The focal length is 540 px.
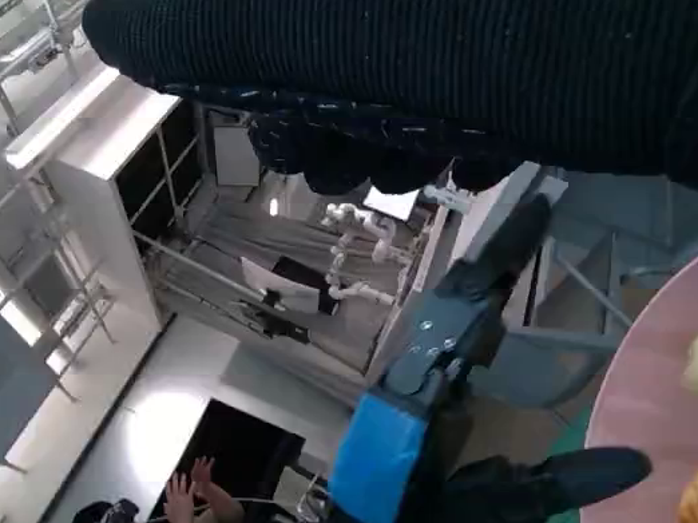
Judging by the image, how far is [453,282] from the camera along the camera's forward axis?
0.204 meters

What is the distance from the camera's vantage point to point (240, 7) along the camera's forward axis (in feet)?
0.308

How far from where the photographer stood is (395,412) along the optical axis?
7.20 inches

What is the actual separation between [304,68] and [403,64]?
0.70 inches

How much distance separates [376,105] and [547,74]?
0.095ft

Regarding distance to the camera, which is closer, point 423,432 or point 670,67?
point 670,67

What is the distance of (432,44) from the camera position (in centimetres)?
8.9

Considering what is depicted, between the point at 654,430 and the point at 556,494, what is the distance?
0.489 ft

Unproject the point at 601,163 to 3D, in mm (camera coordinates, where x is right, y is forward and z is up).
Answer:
(43, 93, 17)

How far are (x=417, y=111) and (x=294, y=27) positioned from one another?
2.6 centimetres

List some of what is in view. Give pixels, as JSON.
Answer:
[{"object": "person", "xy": [182, 510]}]

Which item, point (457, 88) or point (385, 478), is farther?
point (385, 478)

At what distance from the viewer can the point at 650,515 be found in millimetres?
296

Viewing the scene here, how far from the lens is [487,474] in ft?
0.688

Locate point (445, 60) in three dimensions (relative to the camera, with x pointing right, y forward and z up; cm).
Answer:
(1.6, 9.0, 3.4)

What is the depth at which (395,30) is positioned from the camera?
3.54 inches

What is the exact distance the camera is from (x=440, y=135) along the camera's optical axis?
99mm
